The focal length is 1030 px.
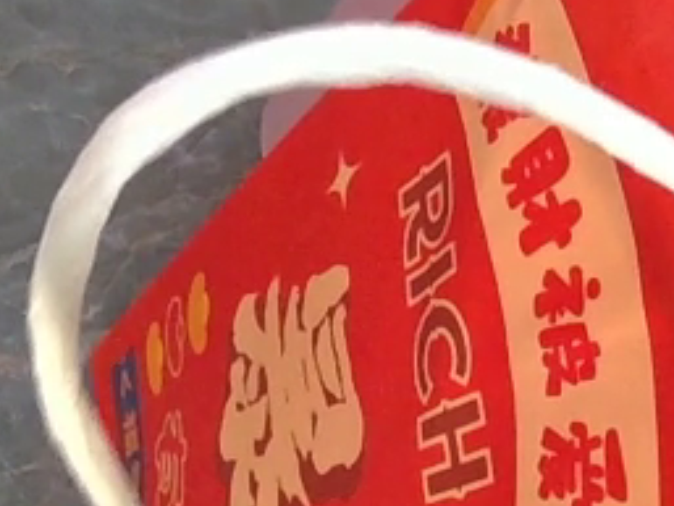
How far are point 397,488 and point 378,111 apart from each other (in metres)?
0.07

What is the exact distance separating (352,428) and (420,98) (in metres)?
0.06

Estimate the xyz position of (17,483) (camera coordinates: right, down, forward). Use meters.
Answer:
(-0.103, 0.075, 0.335)

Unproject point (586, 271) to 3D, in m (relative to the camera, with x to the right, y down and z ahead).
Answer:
(0.034, 0.003, 0.139)

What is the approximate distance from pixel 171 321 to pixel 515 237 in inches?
5.61

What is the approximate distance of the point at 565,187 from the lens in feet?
0.48

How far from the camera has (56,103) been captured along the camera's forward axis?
1.303 feet

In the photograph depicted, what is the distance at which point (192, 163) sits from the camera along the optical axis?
1.355 feet

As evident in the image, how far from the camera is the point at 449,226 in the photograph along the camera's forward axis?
16.9 centimetres

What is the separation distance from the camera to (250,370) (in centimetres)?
22.9

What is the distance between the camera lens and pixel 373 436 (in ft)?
0.60

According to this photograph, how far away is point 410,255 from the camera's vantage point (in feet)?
0.58

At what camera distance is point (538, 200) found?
150 mm

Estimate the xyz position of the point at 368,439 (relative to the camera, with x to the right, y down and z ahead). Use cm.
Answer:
(0.6, 3.4, 18.4)

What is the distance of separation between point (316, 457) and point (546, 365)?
0.07 m

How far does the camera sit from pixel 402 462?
17.3 centimetres
